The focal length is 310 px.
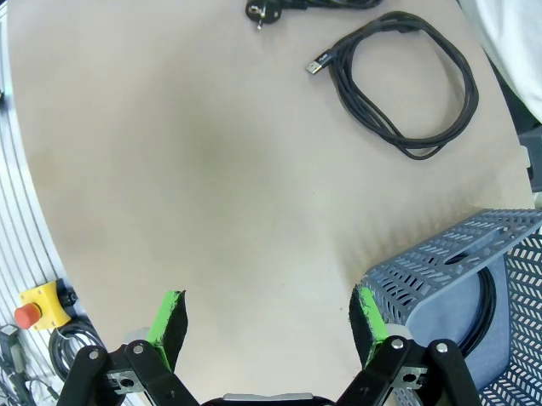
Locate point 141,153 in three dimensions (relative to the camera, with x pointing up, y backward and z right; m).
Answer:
(0.051, -0.295, -0.133)

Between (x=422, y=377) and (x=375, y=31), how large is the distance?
1.070 feet

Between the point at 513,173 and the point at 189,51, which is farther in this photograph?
the point at 513,173

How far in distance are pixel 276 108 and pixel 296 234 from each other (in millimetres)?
128

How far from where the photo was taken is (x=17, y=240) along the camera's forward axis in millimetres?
414

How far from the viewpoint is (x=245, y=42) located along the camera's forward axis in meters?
0.295

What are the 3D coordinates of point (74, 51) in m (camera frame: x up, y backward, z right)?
(0.183, -0.285, -0.235)

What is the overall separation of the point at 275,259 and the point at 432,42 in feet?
1.039

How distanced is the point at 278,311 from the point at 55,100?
13.86 inches

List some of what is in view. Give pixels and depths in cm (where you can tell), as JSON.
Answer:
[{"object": "dark cord", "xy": [492, 306]}, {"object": "thinner cable", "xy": [366, 109]}, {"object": "chunky round plug", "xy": [258, 10], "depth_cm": 27.1}]

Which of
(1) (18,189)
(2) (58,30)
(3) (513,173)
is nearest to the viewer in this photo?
(2) (58,30)

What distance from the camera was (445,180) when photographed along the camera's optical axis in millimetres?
312

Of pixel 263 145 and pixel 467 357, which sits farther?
pixel 467 357

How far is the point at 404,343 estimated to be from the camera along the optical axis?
90mm

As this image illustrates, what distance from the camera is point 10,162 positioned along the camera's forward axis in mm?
406

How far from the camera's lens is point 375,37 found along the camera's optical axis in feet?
0.987

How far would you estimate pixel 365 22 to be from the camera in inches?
11.81

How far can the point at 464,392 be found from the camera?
0.062 m
